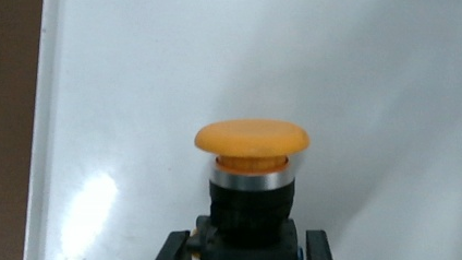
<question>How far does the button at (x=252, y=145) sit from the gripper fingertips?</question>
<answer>5cm.</answer>
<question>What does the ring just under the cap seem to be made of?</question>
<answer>Silver-coloured metal, by the look of it.</answer>
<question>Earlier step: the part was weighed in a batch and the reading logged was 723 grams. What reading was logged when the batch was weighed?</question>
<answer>The logged reading was 723 grams.</answer>
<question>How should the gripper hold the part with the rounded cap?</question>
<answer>Grip it by the black body below the collar, so the cap isn't pressed by accident.</answer>
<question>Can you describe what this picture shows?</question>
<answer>A mushroom-shaped orange button with a silver collar and a black body appears at the robot's gripper, above a shiny white surface with a raised edge and a brown area beyond it.</answer>
